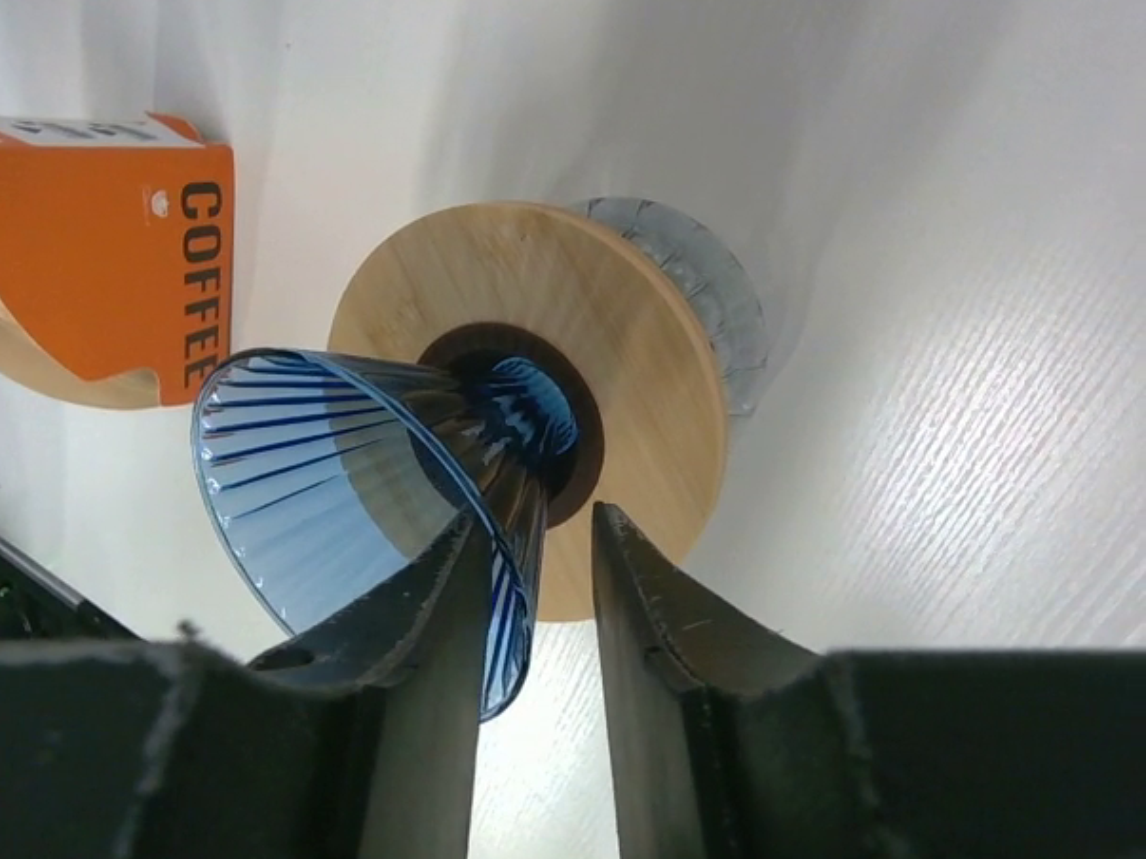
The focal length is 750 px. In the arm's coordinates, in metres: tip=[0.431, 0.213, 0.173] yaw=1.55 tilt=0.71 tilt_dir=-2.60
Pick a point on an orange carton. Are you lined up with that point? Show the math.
Orange carton: pixel (84, 236)
Where the gripper would land if lowered vertically: (619, 448)
Gap right in the image ≈ -0.230 m
Gap up in the image ≈ 0.049 m
Image right, in the arm's axes = (cos(yaw), sin(yaw)) = (cos(1.55), sin(1.55)) = (0.021, 1.000)
Image up, in the arm's axes = (-sin(yaw), cos(yaw)) = (-1.000, 0.021)
Move = gap right × image right + gap up × image up = -0.230 × (0.021, 1.000) + 0.049 × (-1.000, 0.021) = (-0.054, -0.229) m
Target = tip + move = (0.431, 0.213) + (-0.054, -0.229) = (0.377, -0.016) m
Distance to move = √((-0.054)² + (-0.229)²) = 0.235 m
Lined up (within 0.02 m)? 0.235 ≥ 0.02, so no
